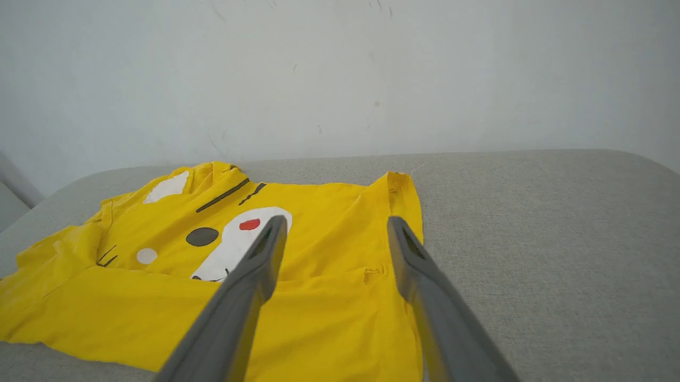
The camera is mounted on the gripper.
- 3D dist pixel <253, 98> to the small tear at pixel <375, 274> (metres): 0.47
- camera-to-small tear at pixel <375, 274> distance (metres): 0.23
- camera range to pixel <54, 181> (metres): 0.78
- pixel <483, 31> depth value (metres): 0.43
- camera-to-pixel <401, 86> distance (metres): 0.51
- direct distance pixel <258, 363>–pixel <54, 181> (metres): 1.04
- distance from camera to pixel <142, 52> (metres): 0.51
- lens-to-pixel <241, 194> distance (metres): 0.36
